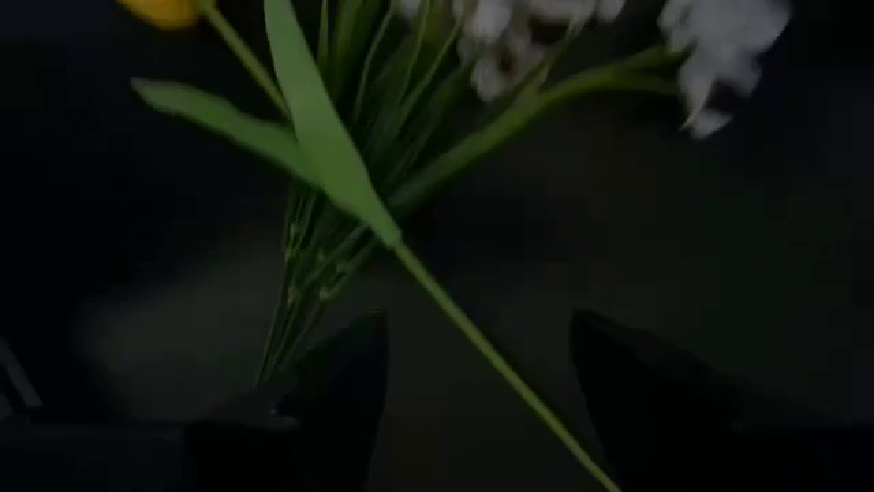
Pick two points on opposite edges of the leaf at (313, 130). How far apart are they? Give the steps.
True span ~ 1.8 cm
Endpoints: (299, 138), (339, 118)
Apparent span = sqrt((339 - 299)**2 + (138 - 118)**2) = 45 px
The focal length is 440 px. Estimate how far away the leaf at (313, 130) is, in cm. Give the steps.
Depth = focal length * true span / apparent span = 440 * 1.8 / 45 = 17.6 cm
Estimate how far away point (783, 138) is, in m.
0.19
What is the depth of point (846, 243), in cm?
20.4
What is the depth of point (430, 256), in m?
0.20
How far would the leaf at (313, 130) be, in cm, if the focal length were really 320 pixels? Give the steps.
Depth = focal length * true span / apparent span = 320 * 1.8 / 45 = 12.8 cm
